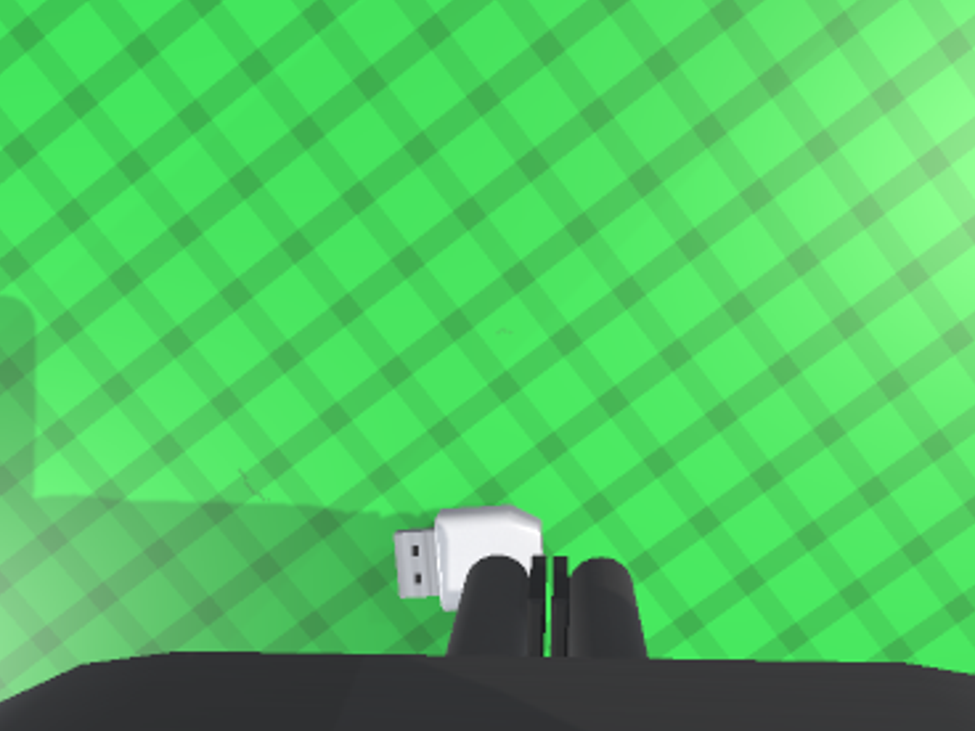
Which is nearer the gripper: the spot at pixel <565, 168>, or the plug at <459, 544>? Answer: The plug at <459, 544>
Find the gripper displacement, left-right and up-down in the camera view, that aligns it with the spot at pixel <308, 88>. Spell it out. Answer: Left: forty-nine millimetres and up: eighty-three millimetres
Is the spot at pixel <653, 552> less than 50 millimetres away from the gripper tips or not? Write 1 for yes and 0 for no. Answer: 0
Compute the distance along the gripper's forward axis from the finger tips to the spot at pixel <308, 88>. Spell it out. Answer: Seventy-two millimetres
